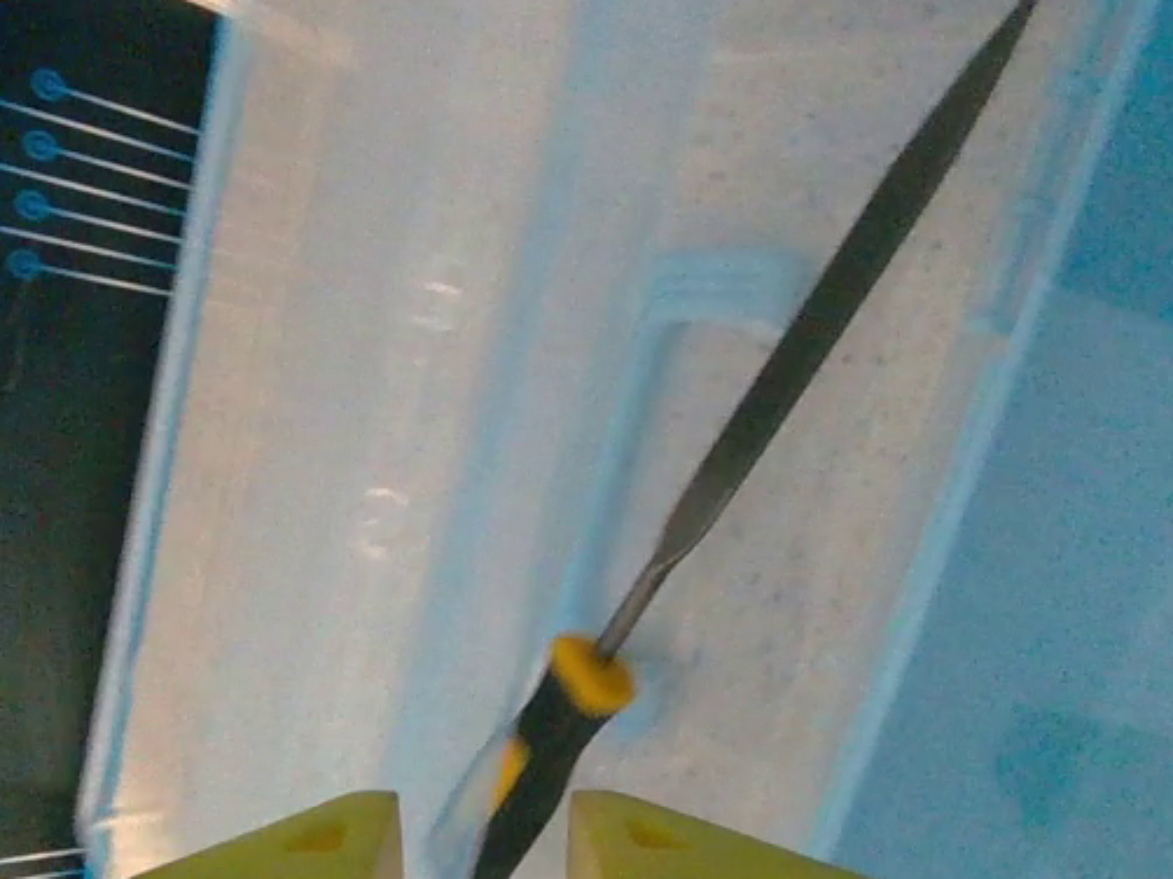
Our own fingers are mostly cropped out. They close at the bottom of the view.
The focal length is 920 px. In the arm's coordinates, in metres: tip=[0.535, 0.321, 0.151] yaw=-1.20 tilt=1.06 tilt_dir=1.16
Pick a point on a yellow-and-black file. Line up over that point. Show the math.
Yellow-and-black file: at (748, 396)
Spot straight below the gripper: (1038, 760)
Gap right in the picture ≈ -0.006 m
Gap up in the picture ≈ 0.059 m
Picture right, in the arm's axes = (cos(yaw), sin(yaw)) = (cos(-1.20), sin(-1.20)) = (0.362, -0.932)
Picture up, in the arm's axes = (-sin(yaw), cos(yaw)) = (0.932, 0.362)
Move = gap right * picture right + gap up * picture up = -0.006 * (0.362, -0.932) + 0.059 * (0.932, 0.362) = (0.053, 0.027) m
New position = tip + move = (0.535, 0.321) + (0.053, 0.027) = (0.588, 0.348) m
Length of the move = sqrt(0.053^2 + 0.027^2) = 0.059 m
Already lined up (within 0.02 m)? 0.059 >= 0.02, so no
